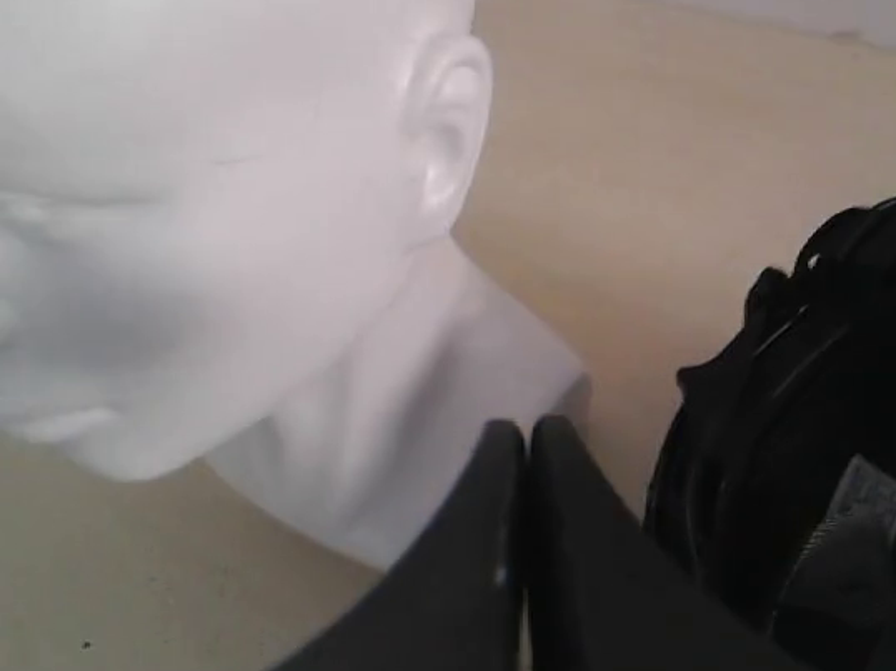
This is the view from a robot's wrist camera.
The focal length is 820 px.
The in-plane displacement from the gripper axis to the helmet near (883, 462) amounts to 0.141m right and 0.116m down.
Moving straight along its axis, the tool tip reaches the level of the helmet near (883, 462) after 0.172m.
